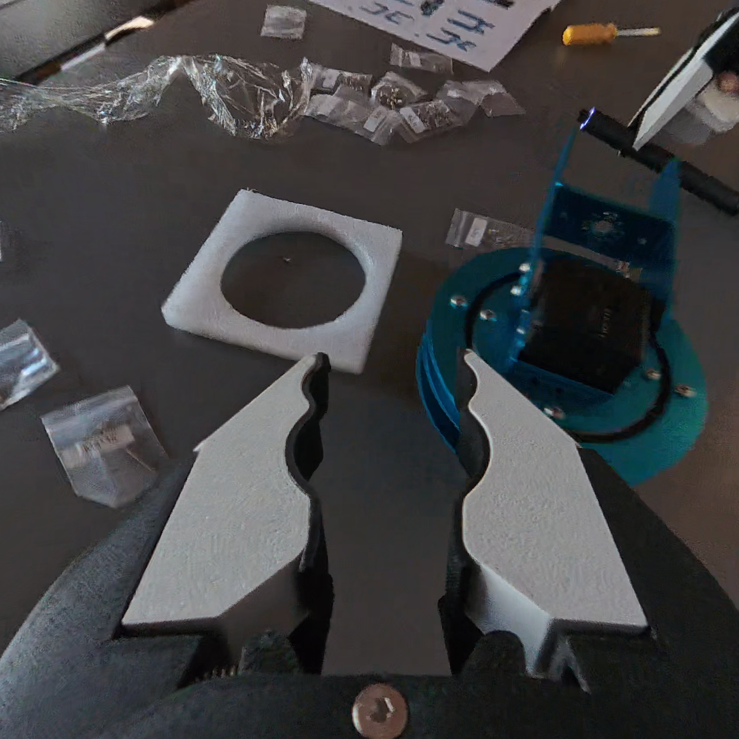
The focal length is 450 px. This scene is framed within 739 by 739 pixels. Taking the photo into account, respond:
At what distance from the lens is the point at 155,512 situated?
8.1cm

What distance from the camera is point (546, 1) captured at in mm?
592

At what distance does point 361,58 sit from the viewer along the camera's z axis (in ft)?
1.551

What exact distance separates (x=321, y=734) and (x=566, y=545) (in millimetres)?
45

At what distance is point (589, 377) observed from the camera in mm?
172

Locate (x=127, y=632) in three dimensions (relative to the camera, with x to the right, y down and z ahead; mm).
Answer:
(-33, 36, 62)

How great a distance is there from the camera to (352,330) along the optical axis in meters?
0.267

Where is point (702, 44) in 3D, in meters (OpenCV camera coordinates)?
(0.276, -0.267, 0.378)

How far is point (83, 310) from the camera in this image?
275 millimetres

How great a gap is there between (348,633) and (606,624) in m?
0.160

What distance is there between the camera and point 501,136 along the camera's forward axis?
0.419m

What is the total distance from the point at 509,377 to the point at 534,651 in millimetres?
129

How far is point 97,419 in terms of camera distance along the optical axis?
23.4cm

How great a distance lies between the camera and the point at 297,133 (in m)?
0.391

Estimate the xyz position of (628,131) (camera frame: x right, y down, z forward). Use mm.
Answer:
(208, -189, 365)

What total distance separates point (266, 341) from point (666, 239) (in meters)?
0.202
